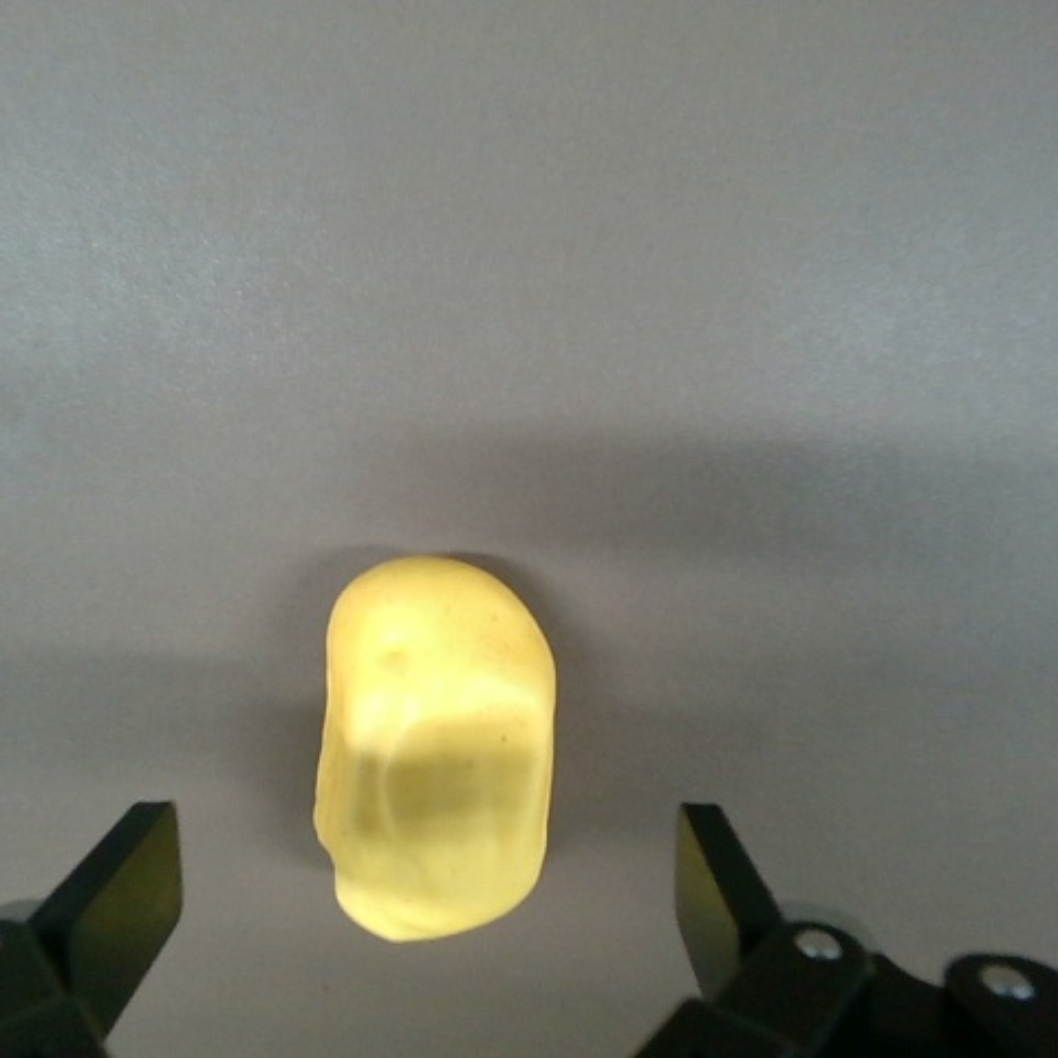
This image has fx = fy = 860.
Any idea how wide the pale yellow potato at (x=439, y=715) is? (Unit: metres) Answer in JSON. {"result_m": 0.051}
